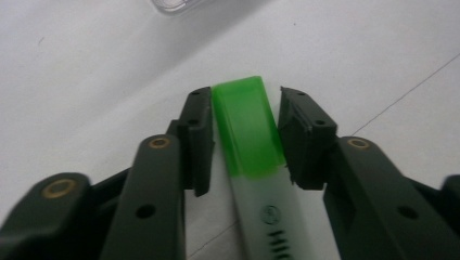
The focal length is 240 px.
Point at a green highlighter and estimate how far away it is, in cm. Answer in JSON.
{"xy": [264, 192], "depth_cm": 9.2}
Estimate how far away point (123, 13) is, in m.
0.12
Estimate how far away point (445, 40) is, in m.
0.12
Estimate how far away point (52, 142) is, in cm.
10.6
